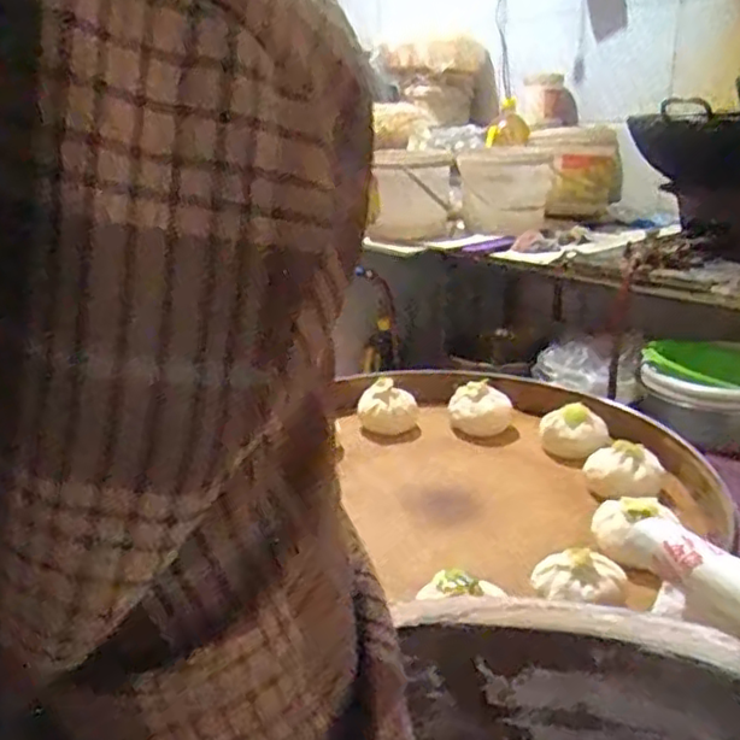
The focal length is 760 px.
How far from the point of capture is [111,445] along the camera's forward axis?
5.99 inches

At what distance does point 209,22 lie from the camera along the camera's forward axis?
0.144 m

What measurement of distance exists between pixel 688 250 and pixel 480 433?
675 mm

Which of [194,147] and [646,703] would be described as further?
[646,703]

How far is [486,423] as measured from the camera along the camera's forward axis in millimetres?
853

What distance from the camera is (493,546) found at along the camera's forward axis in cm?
67.6

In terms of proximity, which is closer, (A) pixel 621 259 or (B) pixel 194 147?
(B) pixel 194 147

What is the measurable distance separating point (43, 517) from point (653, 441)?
700mm

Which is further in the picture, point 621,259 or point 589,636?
point 621,259

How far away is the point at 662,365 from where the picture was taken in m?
1.352

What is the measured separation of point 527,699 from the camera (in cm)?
40.3

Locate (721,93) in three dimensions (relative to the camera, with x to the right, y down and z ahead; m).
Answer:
(0.617, -0.486, 1.326)

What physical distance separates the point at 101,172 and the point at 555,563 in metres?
0.488

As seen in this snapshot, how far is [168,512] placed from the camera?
160 millimetres

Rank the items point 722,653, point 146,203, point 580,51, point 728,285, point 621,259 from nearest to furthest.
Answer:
point 146,203, point 722,653, point 728,285, point 621,259, point 580,51

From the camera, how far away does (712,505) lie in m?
0.685

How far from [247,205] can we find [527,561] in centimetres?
56.3

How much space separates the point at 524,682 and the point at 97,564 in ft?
1.008

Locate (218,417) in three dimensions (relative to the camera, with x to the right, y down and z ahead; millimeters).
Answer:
(-32, 10, 158)

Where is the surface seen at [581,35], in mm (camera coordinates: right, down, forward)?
(521, -824, 1860)

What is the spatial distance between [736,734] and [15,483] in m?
0.352

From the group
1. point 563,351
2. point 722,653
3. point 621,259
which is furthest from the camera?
point 563,351

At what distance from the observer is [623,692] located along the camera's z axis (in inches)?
15.11
